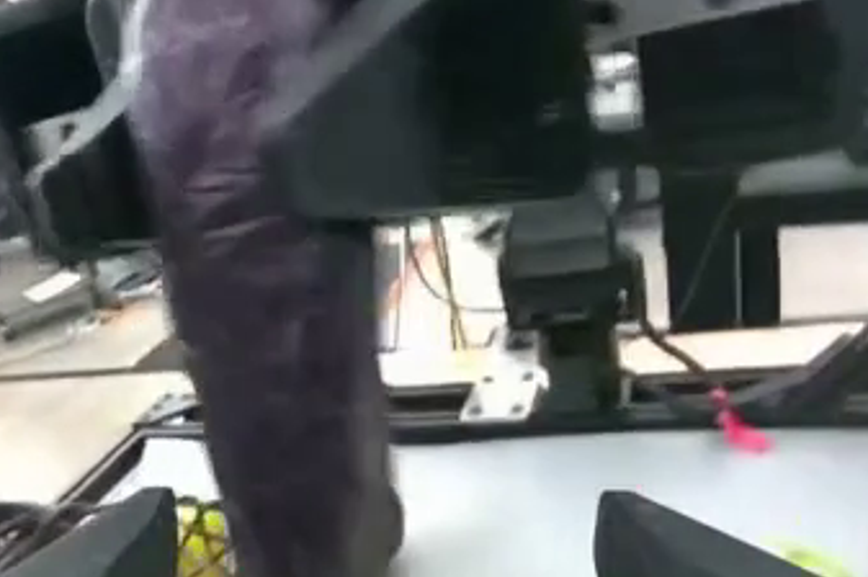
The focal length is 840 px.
In the direction the gripper is pointing, how far off is the dark purple eggplant at (266, 372) in cm? -> 1.7 centimetres in the pointing direction.
Compute the x-y correction (gripper frame, no approach) needed to point the gripper at the dark purple eggplant at (266, 372). Report lengths in cm. -> That's 1.7 centimetres to the left and 1.5 centimetres up.
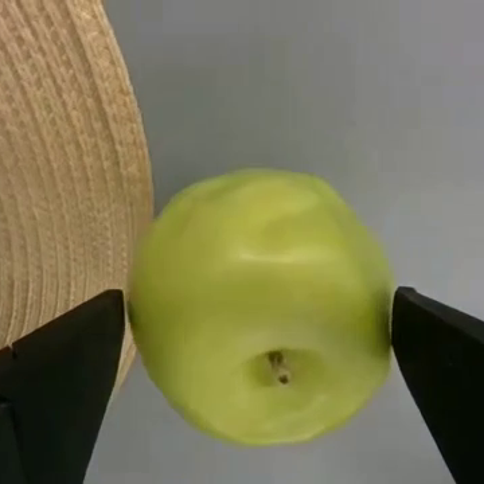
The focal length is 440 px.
In the direction the gripper is pointing, how far off is the pale wooden disc in cm? -> 4.0 centimetres in the pointing direction.
Compute the x-y correction (gripper frame, no approach) needed to point the gripper at the pale wooden disc. Report lengths in cm. -> That's 7.7 centimetres to the left and 2.6 centimetres up.
